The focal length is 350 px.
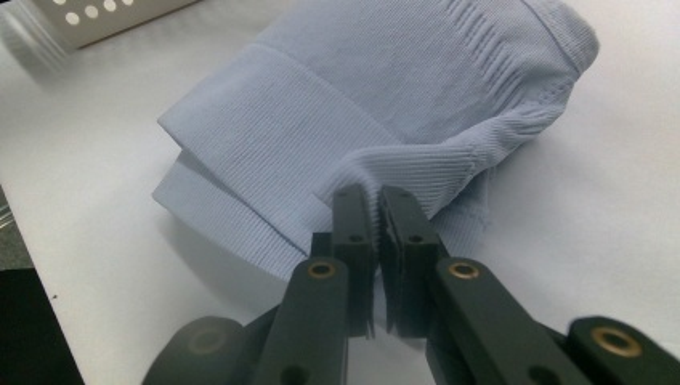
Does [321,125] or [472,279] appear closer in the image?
[472,279]

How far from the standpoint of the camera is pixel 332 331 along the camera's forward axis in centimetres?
5.4

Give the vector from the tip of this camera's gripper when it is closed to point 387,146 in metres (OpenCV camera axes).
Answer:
(0.008, -0.022, 0.008)

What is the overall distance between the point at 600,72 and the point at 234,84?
0.221m

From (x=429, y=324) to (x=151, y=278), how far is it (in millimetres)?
128

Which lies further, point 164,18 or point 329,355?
point 164,18

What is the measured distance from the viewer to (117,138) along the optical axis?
21.6 centimetres

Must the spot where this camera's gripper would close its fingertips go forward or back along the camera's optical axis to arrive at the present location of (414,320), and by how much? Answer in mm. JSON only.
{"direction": "back", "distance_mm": 33}

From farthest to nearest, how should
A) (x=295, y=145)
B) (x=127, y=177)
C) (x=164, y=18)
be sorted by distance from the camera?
1. (x=164, y=18)
2. (x=127, y=177)
3. (x=295, y=145)

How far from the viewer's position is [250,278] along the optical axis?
0.149 m

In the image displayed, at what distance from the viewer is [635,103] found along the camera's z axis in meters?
0.198

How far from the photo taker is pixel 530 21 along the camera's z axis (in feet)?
0.450

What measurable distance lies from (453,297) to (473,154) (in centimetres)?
7.5

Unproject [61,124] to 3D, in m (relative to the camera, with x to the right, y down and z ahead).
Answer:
(-0.184, -0.045, 0.230)

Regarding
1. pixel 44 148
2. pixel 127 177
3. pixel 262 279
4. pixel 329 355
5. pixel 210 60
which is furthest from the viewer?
pixel 210 60

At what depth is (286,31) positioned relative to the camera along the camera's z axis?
162mm

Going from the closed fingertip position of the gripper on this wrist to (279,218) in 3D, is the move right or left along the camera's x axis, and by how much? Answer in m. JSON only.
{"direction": "left", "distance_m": 0.027}

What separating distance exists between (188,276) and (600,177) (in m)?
0.199

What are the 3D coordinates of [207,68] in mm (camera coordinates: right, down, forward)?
(-98, -92, 258)

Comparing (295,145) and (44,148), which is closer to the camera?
(295,145)

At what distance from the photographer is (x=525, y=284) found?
13.9 cm

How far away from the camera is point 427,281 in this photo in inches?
2.99

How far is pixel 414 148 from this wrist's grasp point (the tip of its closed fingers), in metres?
0.029

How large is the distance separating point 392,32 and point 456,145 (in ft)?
0.173

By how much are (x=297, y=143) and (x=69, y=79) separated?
0.807 ft

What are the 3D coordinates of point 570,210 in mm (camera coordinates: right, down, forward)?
(105, 9, 158)

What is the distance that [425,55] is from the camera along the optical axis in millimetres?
140
